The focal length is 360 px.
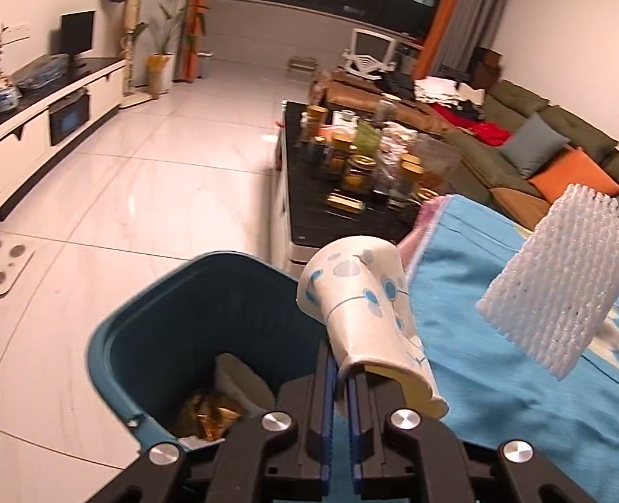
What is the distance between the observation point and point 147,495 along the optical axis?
5.4cm

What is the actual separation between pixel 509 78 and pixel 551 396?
349.5 centimetres

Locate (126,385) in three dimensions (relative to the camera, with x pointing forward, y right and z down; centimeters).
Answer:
(26.2, -15.5, 11.0)

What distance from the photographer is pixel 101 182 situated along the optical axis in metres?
1.564

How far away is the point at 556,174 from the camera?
67.06 inches

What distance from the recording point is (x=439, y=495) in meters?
0.053

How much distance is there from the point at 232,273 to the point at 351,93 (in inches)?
85.76

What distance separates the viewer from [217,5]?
361.7 cm

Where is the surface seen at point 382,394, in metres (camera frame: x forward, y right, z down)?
(0.090, 0.019, 0.038)

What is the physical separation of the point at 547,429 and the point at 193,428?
35.1cm

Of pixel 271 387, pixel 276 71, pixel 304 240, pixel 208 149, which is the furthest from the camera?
pixel 276 71

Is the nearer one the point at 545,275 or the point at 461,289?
the point at 545,275

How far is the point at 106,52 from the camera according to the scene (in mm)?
2259

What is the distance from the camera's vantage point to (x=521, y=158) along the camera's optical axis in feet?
6.425

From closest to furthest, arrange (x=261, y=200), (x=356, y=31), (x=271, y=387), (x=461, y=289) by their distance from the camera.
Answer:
(x=461, y=289)
(x=271, y=387)
(x=261, y=200)
(x=356, y=31)

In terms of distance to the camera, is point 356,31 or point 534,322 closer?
point 534,322

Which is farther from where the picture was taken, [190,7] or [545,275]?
[190,7]

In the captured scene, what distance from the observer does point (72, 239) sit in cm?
122.5

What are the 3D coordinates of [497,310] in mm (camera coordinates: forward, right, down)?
(202, 116, 36)

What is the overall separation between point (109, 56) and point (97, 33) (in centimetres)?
26.4

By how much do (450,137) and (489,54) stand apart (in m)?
1.568

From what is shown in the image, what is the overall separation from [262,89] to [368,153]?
8.862ft

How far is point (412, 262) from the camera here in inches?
12.45
